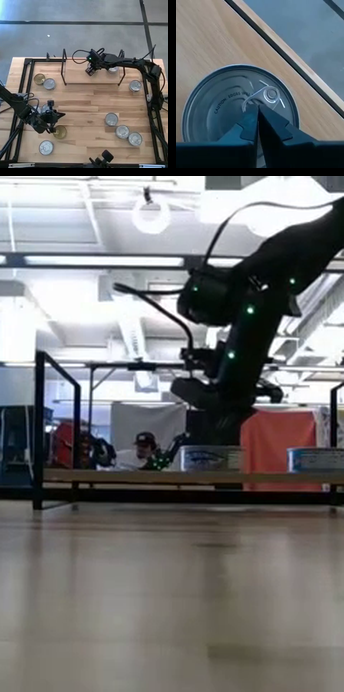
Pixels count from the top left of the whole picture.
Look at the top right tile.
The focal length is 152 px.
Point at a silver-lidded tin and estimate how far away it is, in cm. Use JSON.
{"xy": [240, 105], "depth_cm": 11.6}
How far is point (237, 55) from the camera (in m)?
0.154
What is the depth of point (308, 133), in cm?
14.9
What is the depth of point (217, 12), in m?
0.161
